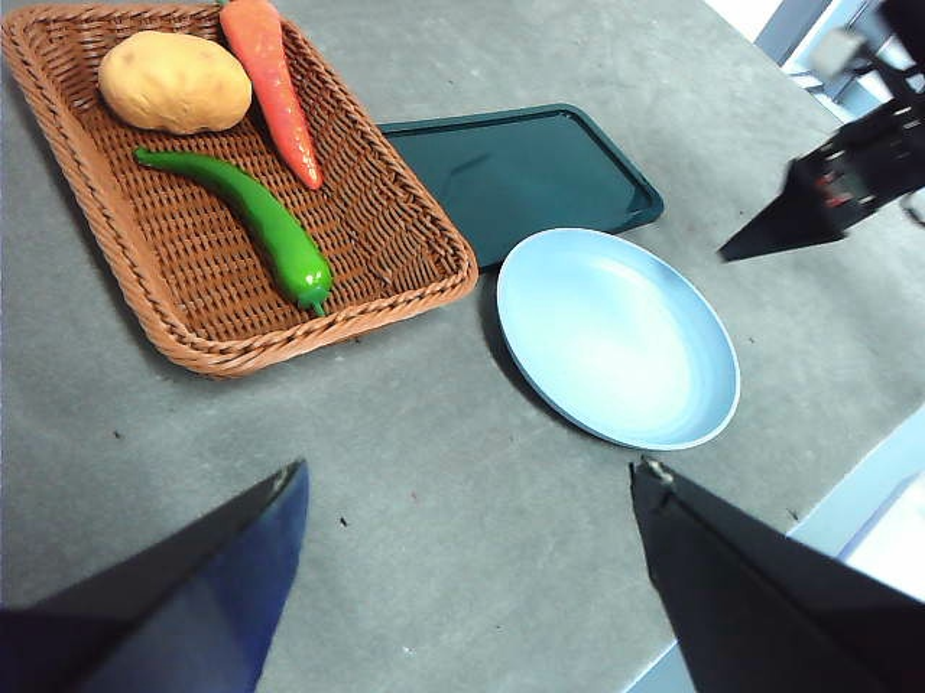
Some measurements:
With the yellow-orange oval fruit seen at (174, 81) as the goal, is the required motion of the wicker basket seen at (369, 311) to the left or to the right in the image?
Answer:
left
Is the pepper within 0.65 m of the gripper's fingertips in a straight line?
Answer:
yes
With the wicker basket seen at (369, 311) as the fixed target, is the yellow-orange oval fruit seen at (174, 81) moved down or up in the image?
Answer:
down
